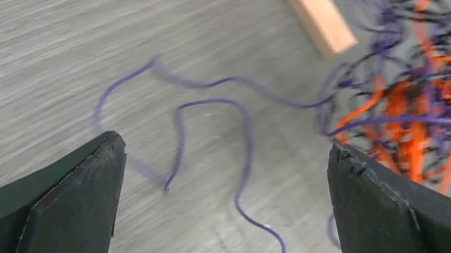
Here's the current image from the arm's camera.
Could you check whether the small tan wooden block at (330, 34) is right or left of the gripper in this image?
right
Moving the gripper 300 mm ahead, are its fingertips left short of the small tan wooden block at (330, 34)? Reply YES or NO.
NO
